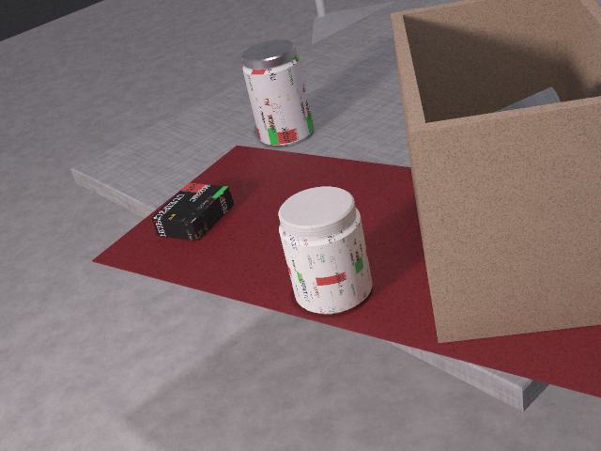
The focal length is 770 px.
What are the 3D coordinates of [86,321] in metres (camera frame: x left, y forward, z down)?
(0.607, 2.200, 0.273)

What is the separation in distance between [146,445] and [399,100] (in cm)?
101.8

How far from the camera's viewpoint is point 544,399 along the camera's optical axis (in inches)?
64.62

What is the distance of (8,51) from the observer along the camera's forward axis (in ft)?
15.583

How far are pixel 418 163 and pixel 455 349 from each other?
193mm

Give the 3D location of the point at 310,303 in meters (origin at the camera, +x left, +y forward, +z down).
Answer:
(-0.010, 0.782, 0.079)

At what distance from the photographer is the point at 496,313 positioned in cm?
70.0

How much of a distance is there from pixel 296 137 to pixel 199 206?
0.223 meters

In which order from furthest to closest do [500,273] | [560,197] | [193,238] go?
[193,238] → [500,273] → [560,197]

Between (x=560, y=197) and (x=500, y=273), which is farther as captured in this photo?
(x=500, y=273)

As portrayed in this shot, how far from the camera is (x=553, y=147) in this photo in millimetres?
608

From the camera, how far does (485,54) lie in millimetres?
867

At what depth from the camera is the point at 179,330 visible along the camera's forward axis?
6.838ft

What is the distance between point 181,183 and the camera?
43.31 inches

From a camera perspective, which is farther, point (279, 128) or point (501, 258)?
point (279, 128)

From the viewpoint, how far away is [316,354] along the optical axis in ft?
6.225

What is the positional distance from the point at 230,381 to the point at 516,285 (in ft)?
4.226

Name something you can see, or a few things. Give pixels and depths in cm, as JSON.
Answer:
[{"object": "jar", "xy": [277, 92], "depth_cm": 108.6}]
